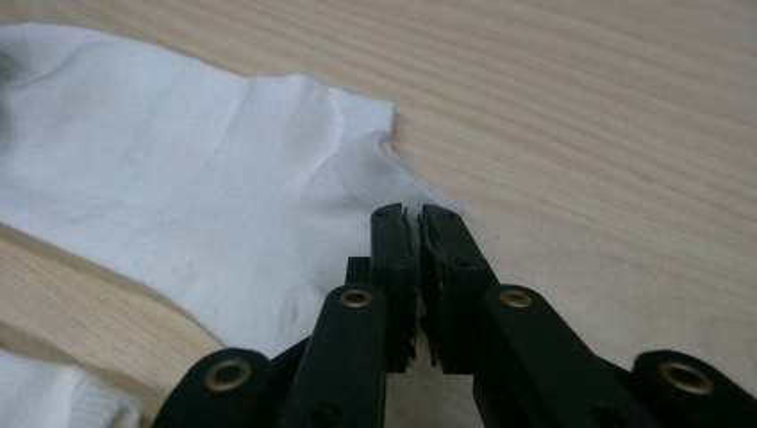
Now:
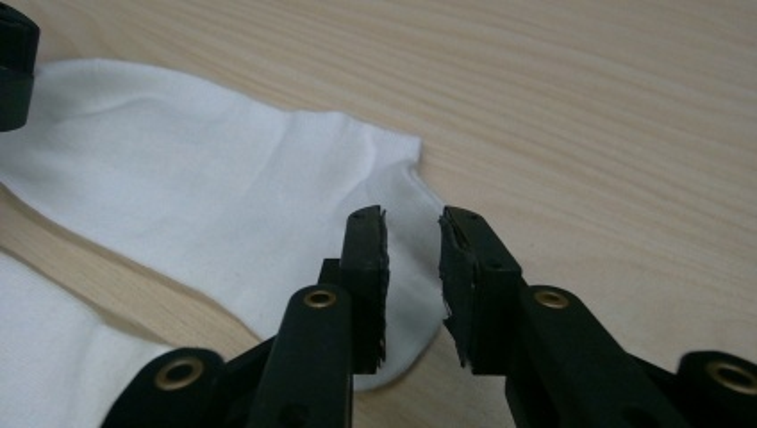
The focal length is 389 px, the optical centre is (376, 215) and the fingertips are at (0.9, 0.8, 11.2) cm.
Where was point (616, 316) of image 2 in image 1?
[587, 315]
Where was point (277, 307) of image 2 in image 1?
[236, 301]
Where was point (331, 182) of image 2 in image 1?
[295, 159]
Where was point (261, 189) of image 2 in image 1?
[214, 169]
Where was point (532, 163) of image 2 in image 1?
[503, 142]
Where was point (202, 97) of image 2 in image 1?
[148, 63]
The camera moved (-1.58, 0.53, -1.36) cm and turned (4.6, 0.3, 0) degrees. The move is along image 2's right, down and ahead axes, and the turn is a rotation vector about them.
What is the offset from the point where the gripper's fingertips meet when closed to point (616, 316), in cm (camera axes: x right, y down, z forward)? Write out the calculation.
Same point in image 1: (587, 315)
Lens distortion: small
With the camera's turn undone = (587, 315) rotated by (-4.6, -0.3, 0) degrees = (589, 349)
Shift in y = 349 - 316 = 33 px
Pixels from centre = 349 - 215 = 134 px
Depth = (focal length × move down - pixels from centre × move ahead) / shift = (389 × 0.53 - 134 × (-1.36)) / 33 = (206.17 - (-182.24)) / 33 = 388.41 / 33 = 11.8 cm
Right of the camera = (x - centre x) × depth / focal length = (616 - 376) × 11.8 / 389 = 7.3 cm
Down from the camera = (y - centre y) × depth / focal length = (316 - 215) × 11.8 / 389 = 3.1 cm
From the fingertips = (right, down, depth) - fingertips = (7.3, 3.1, 11.8) - (0.9, 0.8, 11.2) = (6.4, 2.3, 0.6) cm
Between the fingers? no
